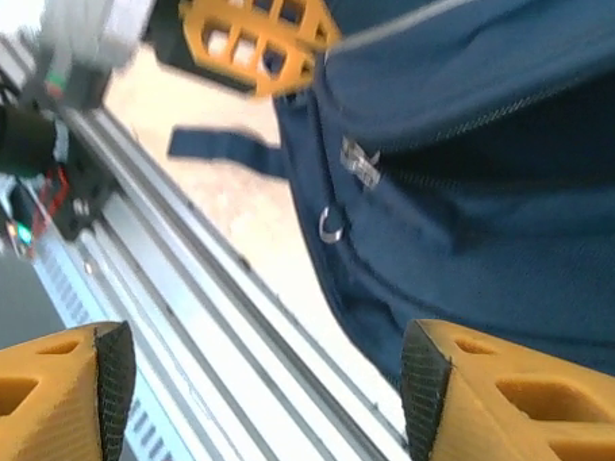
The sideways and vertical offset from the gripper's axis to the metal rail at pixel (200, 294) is 1.9 inches to the left and 7.0 inches down.
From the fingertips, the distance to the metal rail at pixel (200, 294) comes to 11.3 inches.
